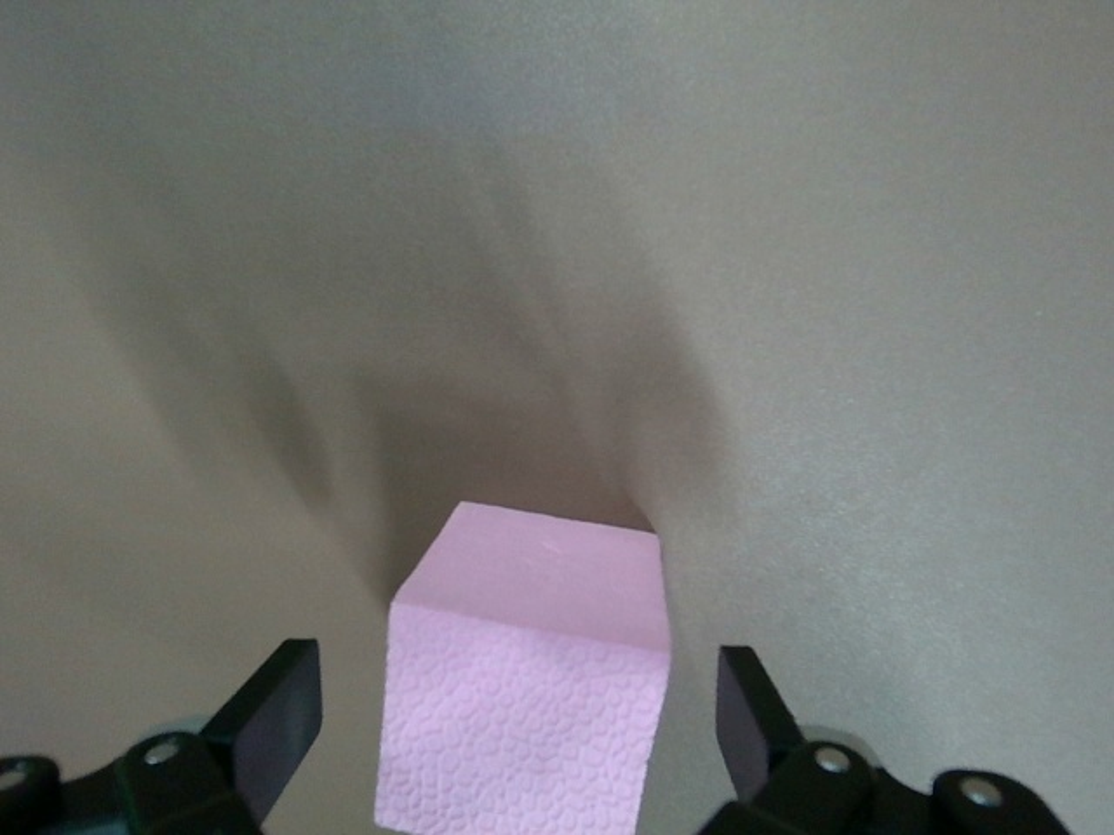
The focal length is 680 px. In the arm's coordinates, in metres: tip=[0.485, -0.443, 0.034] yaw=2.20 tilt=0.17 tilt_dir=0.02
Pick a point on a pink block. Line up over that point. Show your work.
Pink block: pixel (524, 693)
Spot straight below the gripper: (520, 679)
Error right in the picture ≈ 0.005 m
Error up in the picture ≈ 0.010 m (measured parallel to the ground, though from here the point appears below the landing spot)
Picture right, in the arm's axes = (cos(yaw), sin(yaw)) = (cos(2.20), sin(2.20)) = (-0.589, 0.808)
Picture up, in the arm's axes = (-sin(yaw), cos(yaw)) = (-0.808, -0.589)
Move = error right × picture right + error up × picture up = 0.005 × (-0.589, 0.808) + 0.010 × (-0.808, -0.589) = (-0.011, -0.002) m
Target = tip + move = (0.485, -0.443) + (-0.011, -0.002) = (0.474, -0.445) m
Distance to move = √((-0.011)² + (-0.002)²) = 0.011 m
Lined up to begin with (within 0.02 m)? 0.011 < 0.02, so yes
